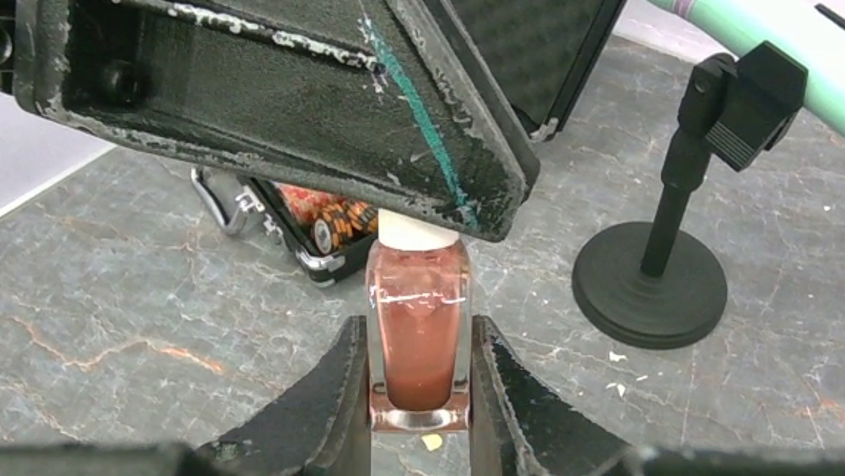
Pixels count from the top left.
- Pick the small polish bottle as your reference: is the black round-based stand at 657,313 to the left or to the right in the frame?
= right
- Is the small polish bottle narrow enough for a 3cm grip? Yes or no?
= yes
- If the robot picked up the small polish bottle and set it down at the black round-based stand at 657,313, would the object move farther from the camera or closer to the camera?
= farther
